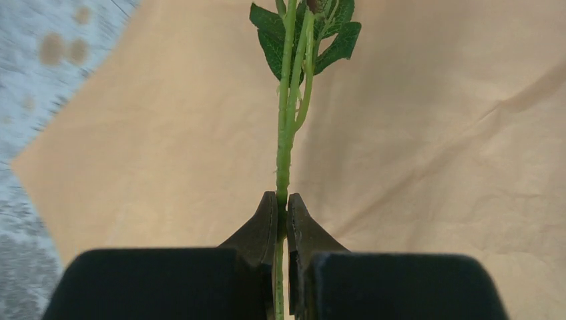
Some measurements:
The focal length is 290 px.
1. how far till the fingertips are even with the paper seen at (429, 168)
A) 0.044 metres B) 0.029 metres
A
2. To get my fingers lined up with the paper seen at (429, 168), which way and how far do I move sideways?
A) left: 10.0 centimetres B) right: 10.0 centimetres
B
